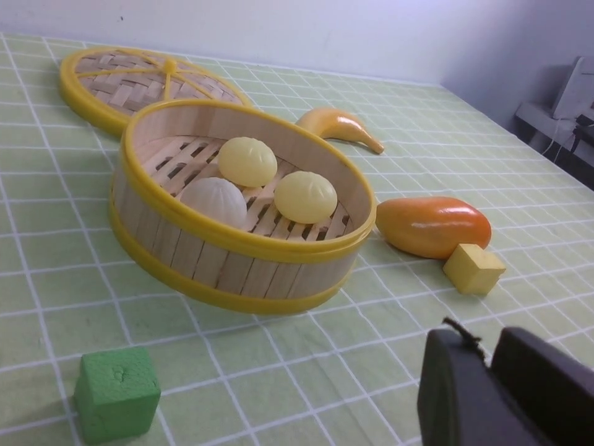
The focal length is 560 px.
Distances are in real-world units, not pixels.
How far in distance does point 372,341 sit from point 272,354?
0.089m

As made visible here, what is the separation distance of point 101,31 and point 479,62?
34.98 inches

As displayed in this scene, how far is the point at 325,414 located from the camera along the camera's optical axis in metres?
0.354

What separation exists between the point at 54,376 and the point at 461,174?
651mm

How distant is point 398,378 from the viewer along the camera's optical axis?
405mm

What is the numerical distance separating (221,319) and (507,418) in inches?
12.40

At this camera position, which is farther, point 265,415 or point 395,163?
point 395,163

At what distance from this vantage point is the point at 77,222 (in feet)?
1.364

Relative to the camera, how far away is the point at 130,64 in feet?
2.044

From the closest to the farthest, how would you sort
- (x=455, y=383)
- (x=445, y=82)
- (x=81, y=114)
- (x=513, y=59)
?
1. (x=455, y=383)
2. (x=81, y=114)
3. (x=445, y=82)
4. (x=513, y=59)

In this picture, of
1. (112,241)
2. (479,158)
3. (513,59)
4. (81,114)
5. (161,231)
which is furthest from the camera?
(513,59)

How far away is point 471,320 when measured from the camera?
505 mm

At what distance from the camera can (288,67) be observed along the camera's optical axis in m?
0.962

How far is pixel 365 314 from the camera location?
45.3 cm

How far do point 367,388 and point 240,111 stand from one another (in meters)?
0.289

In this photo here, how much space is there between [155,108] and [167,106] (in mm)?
18

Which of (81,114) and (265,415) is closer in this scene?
(265,415)

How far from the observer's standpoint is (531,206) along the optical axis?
2.646 ft

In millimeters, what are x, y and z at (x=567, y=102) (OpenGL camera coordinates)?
(754, 337, -1628)

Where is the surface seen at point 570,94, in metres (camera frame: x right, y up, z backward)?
(0.757, 0.357, -1.617)

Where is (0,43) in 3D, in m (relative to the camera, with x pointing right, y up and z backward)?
(-0.336, 0.204, -0.621)

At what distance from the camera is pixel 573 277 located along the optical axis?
0.658m

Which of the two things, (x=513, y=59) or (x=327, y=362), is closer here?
(x=327, y=362)
